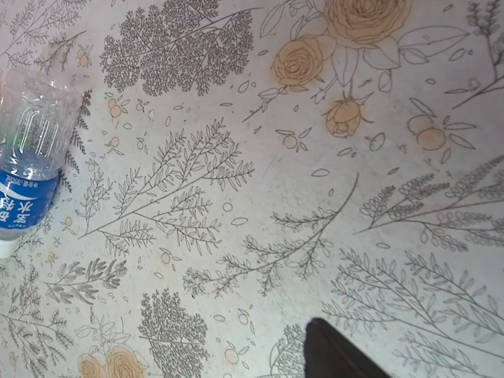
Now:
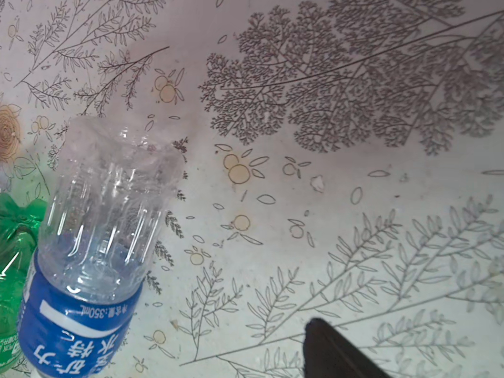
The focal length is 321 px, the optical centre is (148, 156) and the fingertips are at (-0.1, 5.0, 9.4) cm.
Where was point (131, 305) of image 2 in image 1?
[44, 187]
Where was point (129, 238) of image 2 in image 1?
[39, 139]
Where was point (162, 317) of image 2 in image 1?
[70, 208]
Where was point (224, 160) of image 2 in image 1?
[109, 102]
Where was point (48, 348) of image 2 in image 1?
out of view
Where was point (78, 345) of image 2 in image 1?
[5, 201]
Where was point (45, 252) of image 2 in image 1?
out of view
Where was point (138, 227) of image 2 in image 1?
[45, 132]
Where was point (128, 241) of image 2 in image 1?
[38, 141]
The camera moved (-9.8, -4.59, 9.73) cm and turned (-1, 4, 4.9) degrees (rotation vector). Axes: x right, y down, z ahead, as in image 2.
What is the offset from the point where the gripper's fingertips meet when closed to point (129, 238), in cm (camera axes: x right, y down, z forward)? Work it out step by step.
In image 1: (39, 139)
Lens distortion: small
Corrected for the turn = (39, 139) rotated by (1, -4, -4.9) degrees = (12, 143)
Shift in x = 12 - 129 = -117 px
Pixels from centre = 12 - 148 = -136 px
Depth = (focal length * move right - pixels from centre * move ahead) / shift = (321 * (-9.8) - (-136) * 9.73) / (-117) = (-3145.8 - (-1323.28)) / (-117) = -1822.52 / (-117) = 15.6 cm
Right of the camera ~ -0.9 cm
Down from the camera ~ 3.7 cm
Offset = (right, down, depth) - fingertips = (-0.9, 3.7, 15.6) - (-0.1, 5.0, 9.4) = (-0.8, -1.3, 6.2) cm
Would closing now pinch that exact spot? no
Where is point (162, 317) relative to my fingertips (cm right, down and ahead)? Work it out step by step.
In image 1: (70, 208)
Lens distortion: small
Corrected for the turn = (70, 208) rotated by (1, -4, -4.9) degrees = (51, 211)
Shift in x = 51 - 162 = -111 px
Pixels from centre = 51 - 148 = -97 px
Depth = (focal length * move right - pixels from centre * move ahead) / shift = (321 * (-9.8) - (-97) * 9.73) / (-111) = (-3145.8 - (-943.81)) / (-111) = -2201.99 / (-111) = 19.8 cm
Right of the camera ~ 0.8 cm
Down from the camera ~ 9.4 cm
Offset = (right, down, depth) - fingertips = (0.8, 9.4, 19.8) - (-0.1, 5.0, 9.4) = (0.9, 4.4, 10.4) cm
Would closing now pinch that exact spot? no
